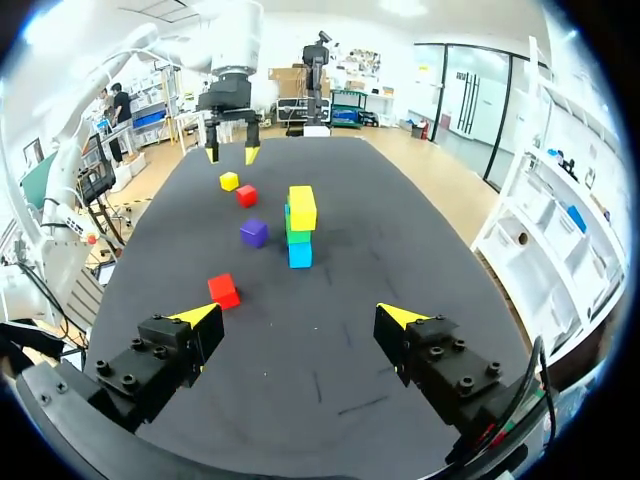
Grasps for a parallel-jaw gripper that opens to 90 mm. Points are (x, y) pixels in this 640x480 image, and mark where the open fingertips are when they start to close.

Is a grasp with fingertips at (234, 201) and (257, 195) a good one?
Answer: Yes

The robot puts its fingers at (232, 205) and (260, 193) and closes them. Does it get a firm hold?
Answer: Yes

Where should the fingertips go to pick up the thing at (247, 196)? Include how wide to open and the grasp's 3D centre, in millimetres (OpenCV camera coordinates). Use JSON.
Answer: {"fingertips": [[236, 204], [258, 194]], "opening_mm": 52, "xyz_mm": [-118, -67, 409]}

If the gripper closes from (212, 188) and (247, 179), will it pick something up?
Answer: Yes

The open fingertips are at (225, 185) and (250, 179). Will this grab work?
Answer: No

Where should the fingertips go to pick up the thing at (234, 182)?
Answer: [[217, 187], [242, 181]]

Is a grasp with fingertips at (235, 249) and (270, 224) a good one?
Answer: Yes

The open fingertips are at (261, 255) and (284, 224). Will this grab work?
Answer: No

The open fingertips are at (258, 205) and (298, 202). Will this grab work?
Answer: No

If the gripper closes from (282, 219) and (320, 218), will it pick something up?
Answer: Yes

